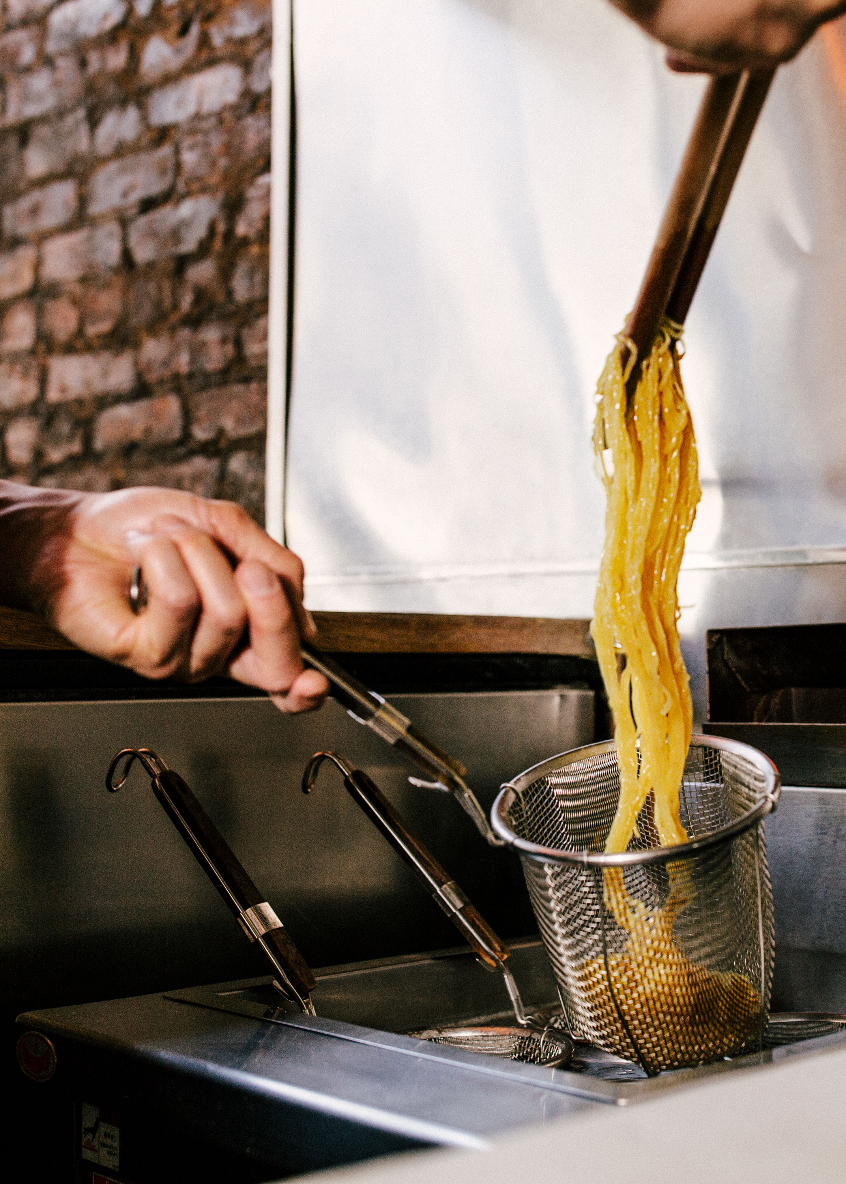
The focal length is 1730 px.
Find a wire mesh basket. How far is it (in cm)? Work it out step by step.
Pixel: (653, 901)
Opposite edges: (599, 745), (705, 1060)
Size in pixels = √((705 − 599)² + (1060 − 745)²) = 332 px
True size ≈ 16.0 cm
Distance from the camera = focal length × true size / size in pixels = 1730 × 16.0 / 332 = 83.4 cm
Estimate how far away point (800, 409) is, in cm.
112.1
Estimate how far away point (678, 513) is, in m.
0.943
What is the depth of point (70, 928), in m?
0.898
